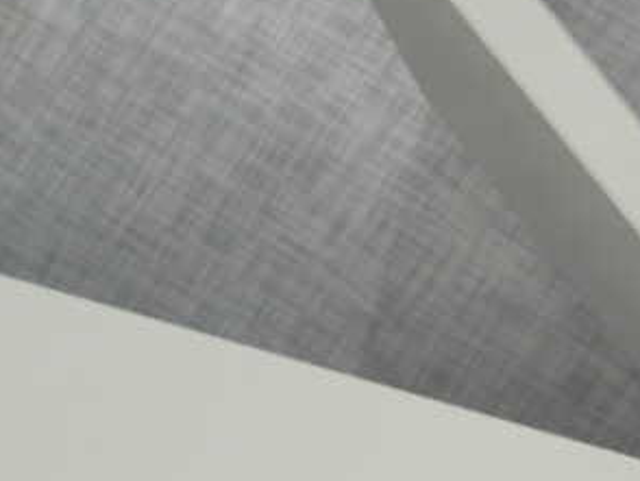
Q: what is distance of the spot at column 264, row 153 to the camera
A: 81.5 cm
Q: What's the distance between the spot at column 264, row 153 and the spot at column 133, row 473?
A: 44.1 cm
Q: Calculate the distance from the spot at column 194, row 355 to the spot at column 151, row 305.
A: 43.3 cm
Q: Find the depth of the spot at column 453, row 399.
A: 78.6 cm
Q: Can you see whether the spot at column 194, row 355 or the spot at column 151, row 305 is farther from the camera?
A: the spot at column 151, row 305
Q: In this image, is the spot at column 133, row 473 over 60 cm away from the camera? Yes or no?
A: no
